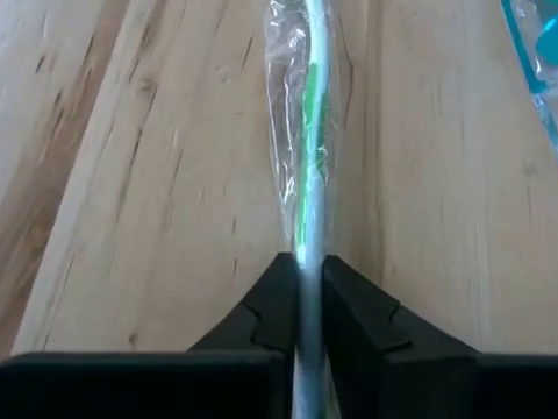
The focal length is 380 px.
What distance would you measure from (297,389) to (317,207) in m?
0.044

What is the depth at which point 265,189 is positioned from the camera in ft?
0.363

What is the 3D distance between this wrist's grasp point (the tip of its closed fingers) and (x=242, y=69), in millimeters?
69

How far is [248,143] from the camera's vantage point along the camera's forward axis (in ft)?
0.375

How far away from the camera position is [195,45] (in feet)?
0.417

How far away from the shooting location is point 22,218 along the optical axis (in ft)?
0.356

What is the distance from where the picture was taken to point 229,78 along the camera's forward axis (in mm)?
122

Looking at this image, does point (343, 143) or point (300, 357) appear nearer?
point (300, 357)

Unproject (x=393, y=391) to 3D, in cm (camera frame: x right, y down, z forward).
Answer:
(1.6, 2.6, 5.3)

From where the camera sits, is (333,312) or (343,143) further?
(343,143)

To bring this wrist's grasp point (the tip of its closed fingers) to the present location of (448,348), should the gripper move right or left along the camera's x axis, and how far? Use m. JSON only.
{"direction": "right", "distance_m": 0.018}

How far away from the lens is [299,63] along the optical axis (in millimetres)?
116

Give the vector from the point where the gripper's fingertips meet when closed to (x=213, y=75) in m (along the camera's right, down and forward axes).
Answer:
(-0.029, -0.064, 0.014)

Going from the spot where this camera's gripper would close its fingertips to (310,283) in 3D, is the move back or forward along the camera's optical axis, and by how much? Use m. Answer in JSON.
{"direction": "back", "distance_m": 0.019}

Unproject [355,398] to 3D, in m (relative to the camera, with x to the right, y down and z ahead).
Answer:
(0.015, 0.036, 0.072)

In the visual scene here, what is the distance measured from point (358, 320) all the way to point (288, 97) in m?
0.071

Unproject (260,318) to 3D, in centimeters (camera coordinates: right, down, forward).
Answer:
(-0.3, 2.0, 6.9)

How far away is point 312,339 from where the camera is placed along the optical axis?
8.6 centimetres

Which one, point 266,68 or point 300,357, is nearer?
point 300,357

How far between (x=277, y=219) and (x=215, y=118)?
3.9 centimetres

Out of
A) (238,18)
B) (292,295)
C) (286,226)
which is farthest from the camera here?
(238,18)

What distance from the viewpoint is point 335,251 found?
11.1cm

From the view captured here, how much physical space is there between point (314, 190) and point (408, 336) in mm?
45

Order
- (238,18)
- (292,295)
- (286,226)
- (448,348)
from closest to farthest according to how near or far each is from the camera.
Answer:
1. (448,348)
2. (292,295)
3. (286,226)
4. (238,18)

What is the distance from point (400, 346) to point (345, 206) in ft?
0.196

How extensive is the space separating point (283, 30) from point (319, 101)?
0.033 m

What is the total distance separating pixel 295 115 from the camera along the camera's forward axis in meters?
0.111
